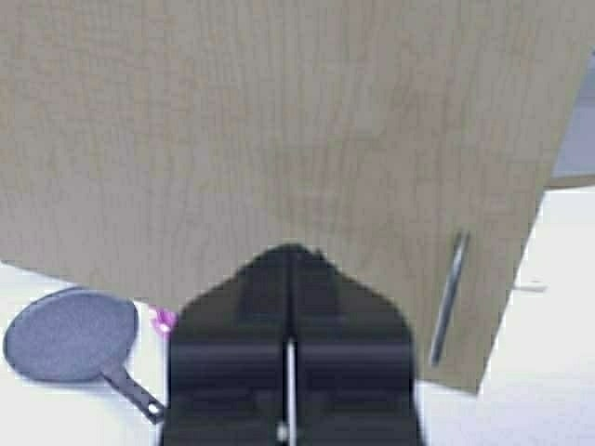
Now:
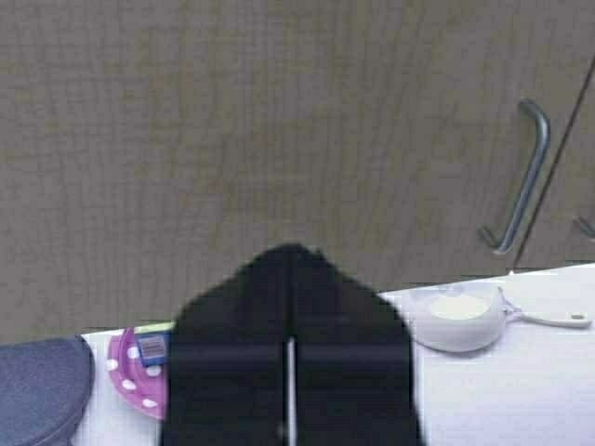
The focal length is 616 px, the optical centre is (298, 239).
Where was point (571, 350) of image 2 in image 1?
[529, 306]
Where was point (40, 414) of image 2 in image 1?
[96, 351]
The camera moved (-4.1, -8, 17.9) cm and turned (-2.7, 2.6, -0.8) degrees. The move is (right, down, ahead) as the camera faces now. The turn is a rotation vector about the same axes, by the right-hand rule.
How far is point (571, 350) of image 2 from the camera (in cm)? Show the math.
Match in image 1: (529, 306)
Lens distortion: small
Without the rotation = (529, 306) rotated by (2.7, -2.6, 0.8) degrees = (496, 279)
Parallax in x = 496 - 571 = -75 px
Pixels from centre = 496 - 298 = 198 px
Depth = (focal length * move right - pixels from centre * move ahead) / parallax = (616 * (-4.1) - 198 * 17.9) / (-75) = (-2525.6 - 3544.2) / (-75) = -6069.8 / (-75) = 80.9 cm
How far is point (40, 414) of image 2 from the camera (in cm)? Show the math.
Match in image 1: (96, 351)
Lens distortion: small
Without the rotation = (96, 351) rotated by (2.7, -2.6, 0.8) degrees = (65, 320)
Parallax in y = 320 - 414 = -94 px
Pixels from centre = 320 - 239 = 81 px
Depth = (focal length * move down - pixels from centre * move ahead) / parallax = (616 * (-8) - 81 * 17.9) / (-94) = (-4928 - 1449.9) / (-94) = -6377.9 / (-94) = 67.8 cm
